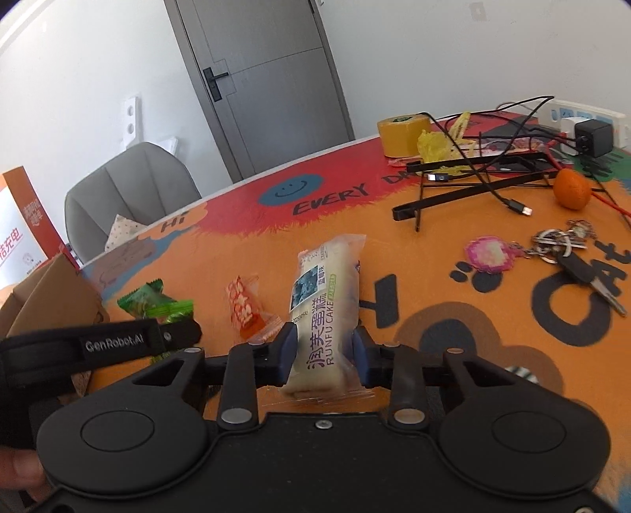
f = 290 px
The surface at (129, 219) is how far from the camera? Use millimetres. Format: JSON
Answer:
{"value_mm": 829}
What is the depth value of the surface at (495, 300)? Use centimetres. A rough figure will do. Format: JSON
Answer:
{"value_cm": 17}
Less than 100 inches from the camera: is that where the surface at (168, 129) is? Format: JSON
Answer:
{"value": true}
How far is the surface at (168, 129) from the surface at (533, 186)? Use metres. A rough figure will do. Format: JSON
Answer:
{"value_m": 1.91}
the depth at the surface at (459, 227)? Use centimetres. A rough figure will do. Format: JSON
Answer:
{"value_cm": 24}
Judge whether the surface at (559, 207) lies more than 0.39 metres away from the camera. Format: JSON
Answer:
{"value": false}
